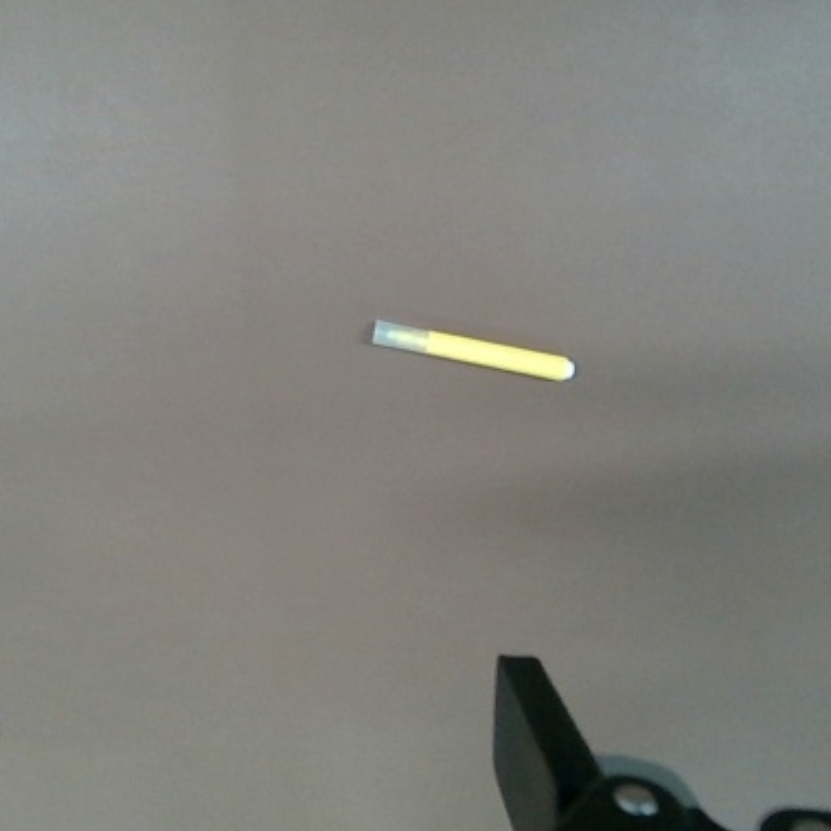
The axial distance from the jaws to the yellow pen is 15 in.
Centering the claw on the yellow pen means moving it 5 in right and 1 in up.
